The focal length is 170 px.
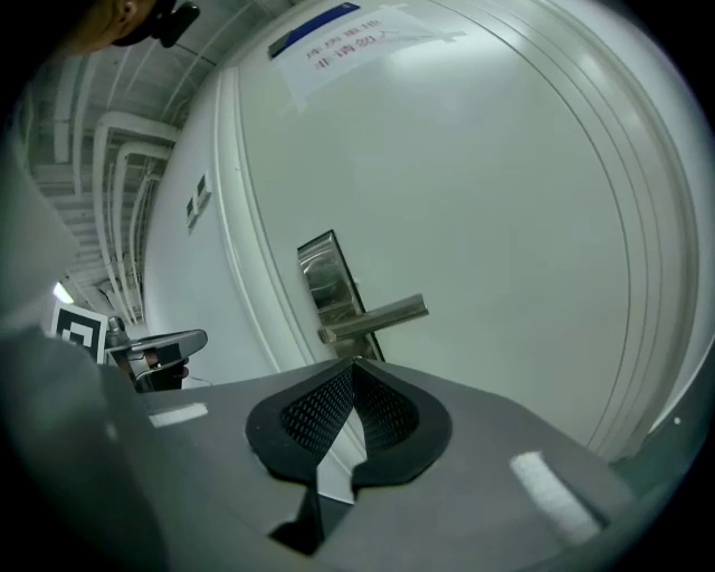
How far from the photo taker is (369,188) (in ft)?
0.650

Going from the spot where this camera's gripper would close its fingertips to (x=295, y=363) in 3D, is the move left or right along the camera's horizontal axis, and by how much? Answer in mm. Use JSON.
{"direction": "left", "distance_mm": 111}

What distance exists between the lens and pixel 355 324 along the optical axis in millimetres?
174

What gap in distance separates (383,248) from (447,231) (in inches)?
3.07

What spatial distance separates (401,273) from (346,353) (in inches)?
5.65

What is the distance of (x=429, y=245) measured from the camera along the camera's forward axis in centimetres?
18.5

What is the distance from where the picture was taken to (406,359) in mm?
219

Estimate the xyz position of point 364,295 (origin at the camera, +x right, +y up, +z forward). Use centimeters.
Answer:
(1.1, -1.8, 22.4)

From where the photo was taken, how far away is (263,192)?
263mm

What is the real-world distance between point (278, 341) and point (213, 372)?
0.577 m

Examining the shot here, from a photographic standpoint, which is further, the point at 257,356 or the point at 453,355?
the point at 257,356

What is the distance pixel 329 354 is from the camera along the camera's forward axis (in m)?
0.265

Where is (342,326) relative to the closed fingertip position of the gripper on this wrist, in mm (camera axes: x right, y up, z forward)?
(-9, 4, 73)

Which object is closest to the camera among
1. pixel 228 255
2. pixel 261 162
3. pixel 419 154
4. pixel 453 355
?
pixel 419 154

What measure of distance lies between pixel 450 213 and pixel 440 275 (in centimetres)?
7.2

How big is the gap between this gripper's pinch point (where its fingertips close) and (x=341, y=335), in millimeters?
75

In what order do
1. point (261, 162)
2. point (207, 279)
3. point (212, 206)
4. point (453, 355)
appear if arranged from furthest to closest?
point (207, 279) → point (212, 206) → point (261, 162) → point (453, 355)

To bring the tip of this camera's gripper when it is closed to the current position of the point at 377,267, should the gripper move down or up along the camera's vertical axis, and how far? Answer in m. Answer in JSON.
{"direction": "up", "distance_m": 0.071}

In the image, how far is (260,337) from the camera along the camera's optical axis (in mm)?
298

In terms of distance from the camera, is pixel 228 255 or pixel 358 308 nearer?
pixel 358 308

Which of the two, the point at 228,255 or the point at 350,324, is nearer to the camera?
the point at 350,324

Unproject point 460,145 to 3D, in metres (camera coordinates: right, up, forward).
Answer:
(0.124, 0.162, 0.149)

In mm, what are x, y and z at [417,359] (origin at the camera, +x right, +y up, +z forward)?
(83, -106, 213)

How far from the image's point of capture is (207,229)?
14.45 inches

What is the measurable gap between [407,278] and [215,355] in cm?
70.1

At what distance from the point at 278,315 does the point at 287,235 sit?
0.146 metres

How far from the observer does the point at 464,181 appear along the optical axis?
158 mm
